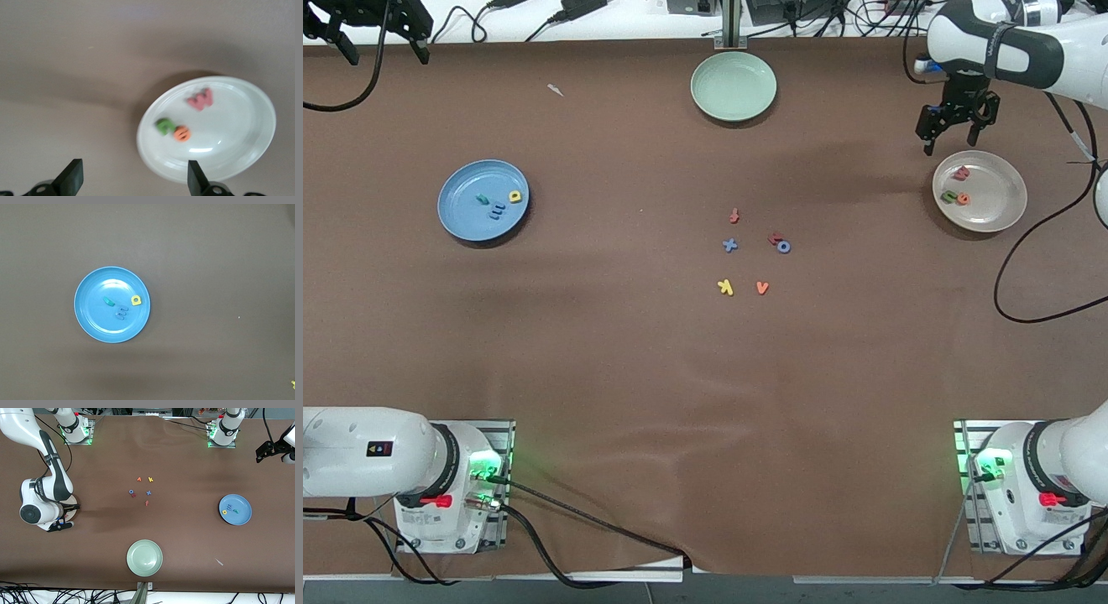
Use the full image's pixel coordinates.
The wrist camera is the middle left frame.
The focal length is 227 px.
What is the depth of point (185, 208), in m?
0.560
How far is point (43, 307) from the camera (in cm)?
61.5
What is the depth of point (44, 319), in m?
0.620
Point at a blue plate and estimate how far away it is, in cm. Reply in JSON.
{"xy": [96, 317], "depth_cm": 60.5}
